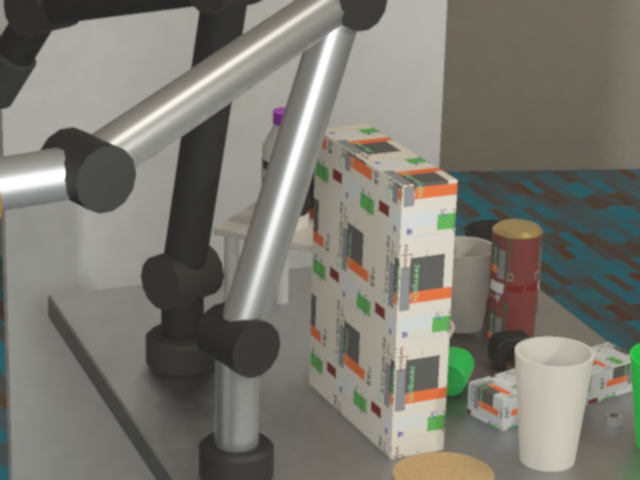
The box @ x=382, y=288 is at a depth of 1.90m.
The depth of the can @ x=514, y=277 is 2.16m.
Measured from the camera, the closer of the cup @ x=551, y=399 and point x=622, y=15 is the cup @ x=551, y=399.
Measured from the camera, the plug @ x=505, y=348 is 2.13m away.
